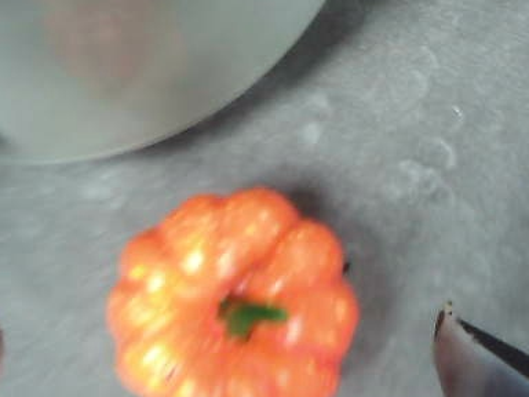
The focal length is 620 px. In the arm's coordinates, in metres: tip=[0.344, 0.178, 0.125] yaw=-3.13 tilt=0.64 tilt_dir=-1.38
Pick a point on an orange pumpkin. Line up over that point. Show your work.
Orange pumpkin: pixel (234, 313)
Spot straight below the gripper: (242, 340)
Offset right in the image ≈ -0.003 m
Offset up in the image ≈ 0.008 m
Image right, in the arm's axes = (cos(yaw), sin(yaw)) = (cos(-3.13), sin(-3.13)) = (-1.000, -0.012)
Image up, in the arm's axes = (-sin(yaw), cos(yaw)) = (0.012, -1.000)
Move = offset right × image right + offset up × image up = -0.003 × (-1.000, -0.012) + 0.008 × (0.012, -1.000) = (0.003, -0.008) m
New position = tip + move = (0.344, 0.178) + (0.003, -0.008) = (0.347, 0.170) m
Length of the move = √(0.003² + (-0.008)²) = 0.009 m
Lined up before moving (within 0.02 m)? 0.009 < 0.02, so yes
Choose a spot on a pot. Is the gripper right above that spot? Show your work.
Pot: pixel (8, 19)
Spot straight below the gripper: (242, 340)
Offset right in the image ≈ -0.048 m
Offset up in the image ≈ 0.068 m
Image right, in the arm's axes = (cos(yaw), sin(yaw)) = (cos(-3.13), sin(-3.13)) = (-1.000, -0.012)
Image up, in the arm's axes = (-sin(yaw), cos(yaw)) = (0.012, -1.000)
Move = offset right × image right + offset up × image up = -0.048 × (-1.000, -0.012) + 0.068 × (0.012, -1.000) = (0.049, -0.067) m
New position = tip + move = (0.344, 0.178) + (0.049, -0.067) = (0.393, 0.111) m
Length of the move = √(0.049² + (-0.067)²) = 0.083 m
Lined up (within 0.02 m)? 0.083 ≥ 0.02, so no
